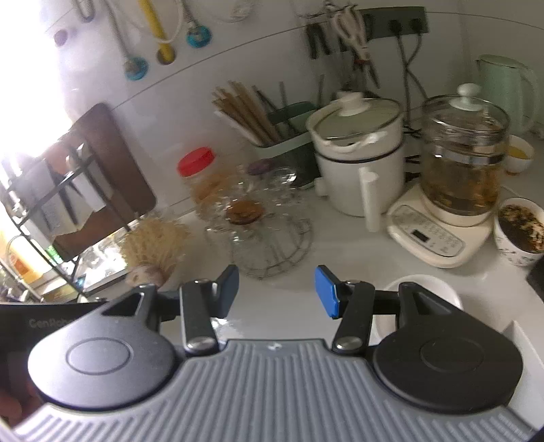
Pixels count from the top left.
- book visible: no
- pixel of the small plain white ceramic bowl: (x=441, y=287)
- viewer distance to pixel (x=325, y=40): 17.8 inches
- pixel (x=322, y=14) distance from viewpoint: 16.1 inches
